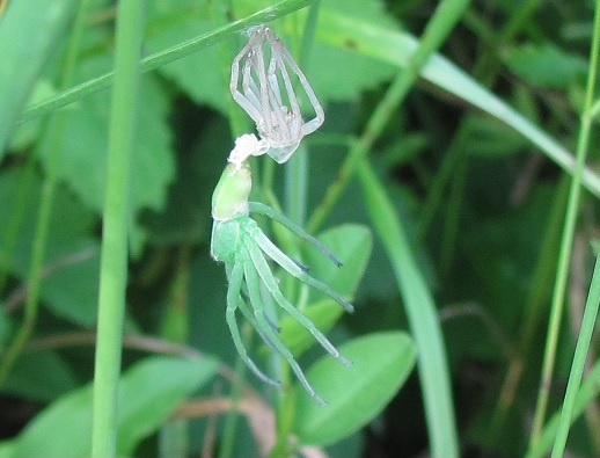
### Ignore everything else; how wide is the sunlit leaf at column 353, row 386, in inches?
0.4

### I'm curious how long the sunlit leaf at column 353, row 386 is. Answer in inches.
0.8

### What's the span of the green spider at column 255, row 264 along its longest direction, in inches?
1.2

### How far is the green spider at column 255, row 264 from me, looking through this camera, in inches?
5.3

